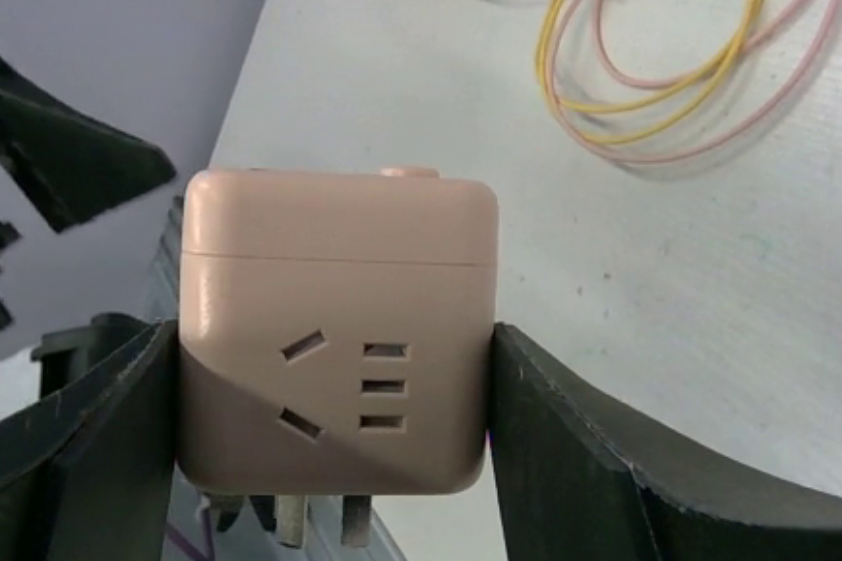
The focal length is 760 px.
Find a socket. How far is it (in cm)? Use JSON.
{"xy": [337, 293], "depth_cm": 12.8}
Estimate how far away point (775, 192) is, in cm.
27.0
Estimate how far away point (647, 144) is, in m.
0.320
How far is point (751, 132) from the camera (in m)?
0.282
